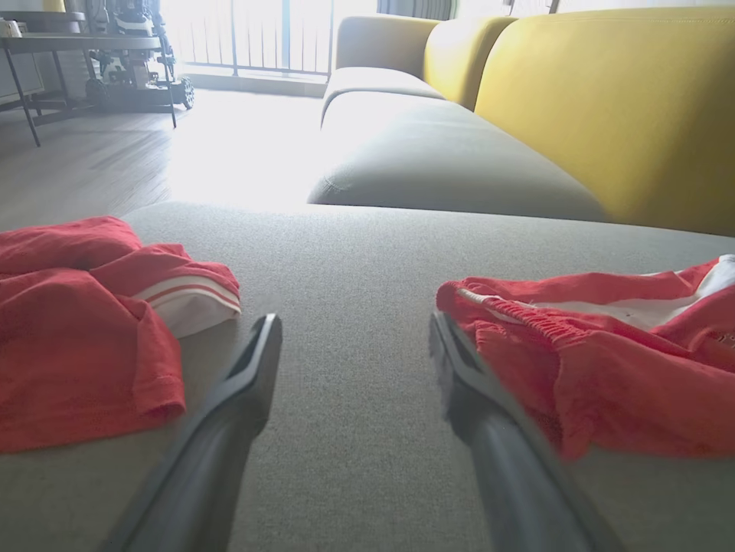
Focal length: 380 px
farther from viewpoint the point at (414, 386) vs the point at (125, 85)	point at (125, 85)
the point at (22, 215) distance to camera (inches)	45.5
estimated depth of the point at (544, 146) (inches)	39.6
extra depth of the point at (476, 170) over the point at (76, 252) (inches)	18.7
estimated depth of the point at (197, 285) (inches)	9.5
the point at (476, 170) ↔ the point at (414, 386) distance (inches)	22.6
